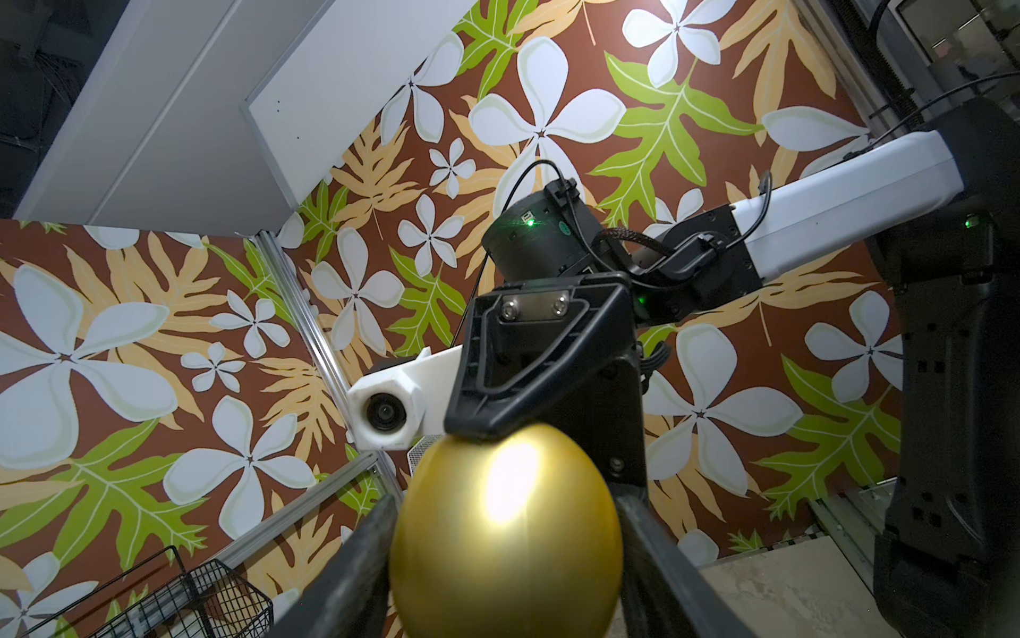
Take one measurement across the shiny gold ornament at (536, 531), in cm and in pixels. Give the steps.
Physical size: about 5.4 cm
Endpoints: (396, 531), (620, 531)
Apparent size = 620 - 396 = 224 px
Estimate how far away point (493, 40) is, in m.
0.610
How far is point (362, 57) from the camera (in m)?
0.709
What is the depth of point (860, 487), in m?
0.519
